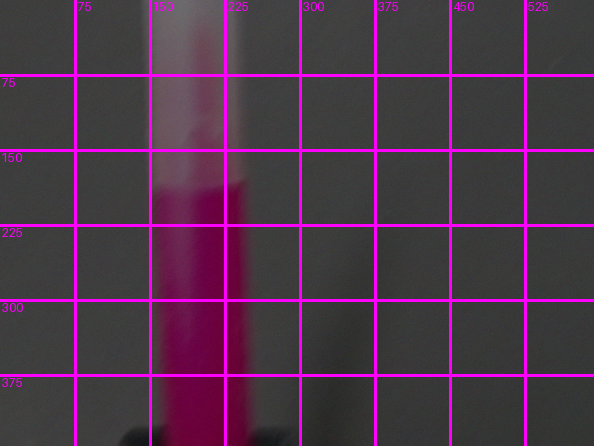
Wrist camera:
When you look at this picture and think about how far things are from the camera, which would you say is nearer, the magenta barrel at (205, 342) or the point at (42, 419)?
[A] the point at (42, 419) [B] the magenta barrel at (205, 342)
[B] the magenta barrel at (205, 342)
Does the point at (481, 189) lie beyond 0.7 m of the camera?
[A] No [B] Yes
[A] No
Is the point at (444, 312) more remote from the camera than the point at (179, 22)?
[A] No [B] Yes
[B] Yes
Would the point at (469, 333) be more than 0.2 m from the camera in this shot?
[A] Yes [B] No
[A] Yes
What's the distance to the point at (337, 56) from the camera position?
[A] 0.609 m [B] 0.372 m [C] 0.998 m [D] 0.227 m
[B] 0.372 m
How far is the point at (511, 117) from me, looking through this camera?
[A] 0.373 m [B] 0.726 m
[A] 0.373 m
